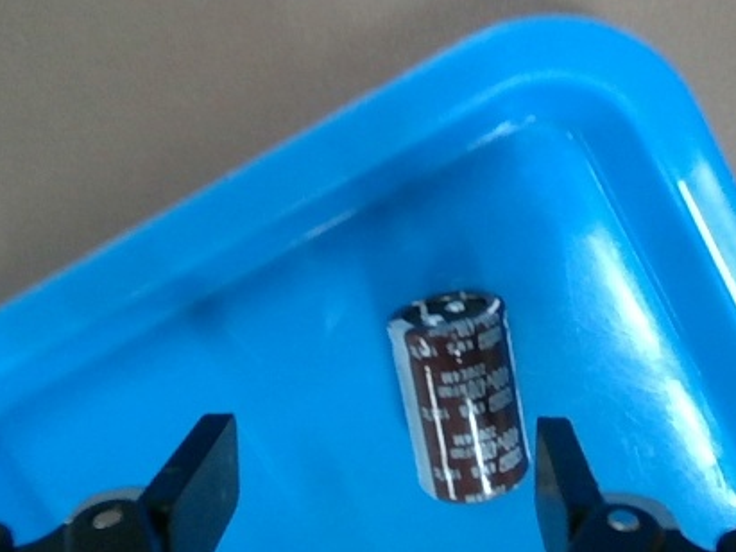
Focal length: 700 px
Question: The dark cylindrical capacitor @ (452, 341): how do the jaws need to move on all three axes to get there?
Answer: 0.016 m to the right, 0.031 m up and 0.001 m forward to get there.

